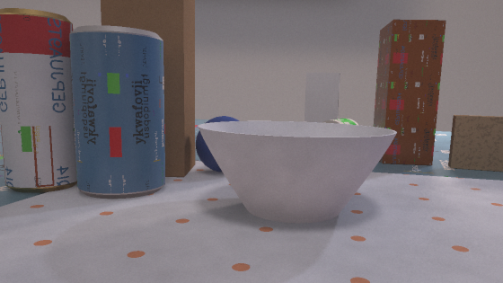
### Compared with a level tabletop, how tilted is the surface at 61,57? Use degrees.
~90°

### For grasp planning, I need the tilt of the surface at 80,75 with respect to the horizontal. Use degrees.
~90°

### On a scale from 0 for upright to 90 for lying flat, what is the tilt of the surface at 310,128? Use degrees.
~24°

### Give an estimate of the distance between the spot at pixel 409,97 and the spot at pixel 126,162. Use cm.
~33.4 centimetres

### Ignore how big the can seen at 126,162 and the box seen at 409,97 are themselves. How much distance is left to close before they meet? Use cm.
~27.2 centimetres

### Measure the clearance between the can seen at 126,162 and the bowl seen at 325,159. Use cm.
~4.2 centimetres

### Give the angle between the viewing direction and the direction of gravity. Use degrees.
~83°

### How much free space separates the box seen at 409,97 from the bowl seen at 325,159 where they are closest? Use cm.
~17.2 centimetres

